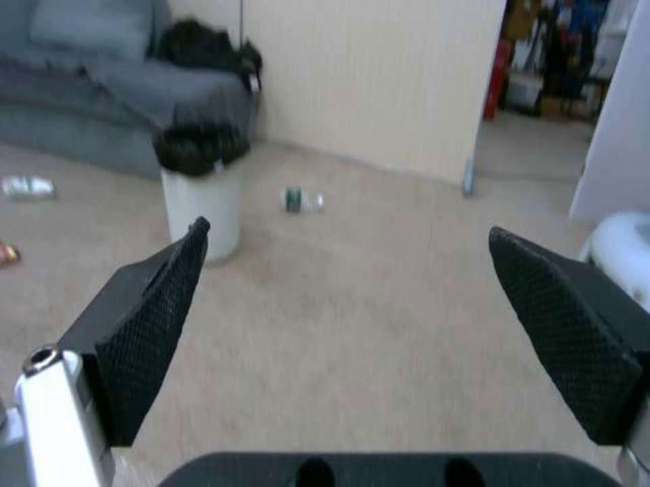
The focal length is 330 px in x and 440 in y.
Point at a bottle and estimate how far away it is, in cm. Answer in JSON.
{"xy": [296, 200], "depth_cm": 125.4}
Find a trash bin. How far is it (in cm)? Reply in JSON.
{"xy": [202, 171], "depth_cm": 82.6}
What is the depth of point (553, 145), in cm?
291.0
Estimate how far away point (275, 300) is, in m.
0.858
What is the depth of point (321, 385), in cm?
66.7
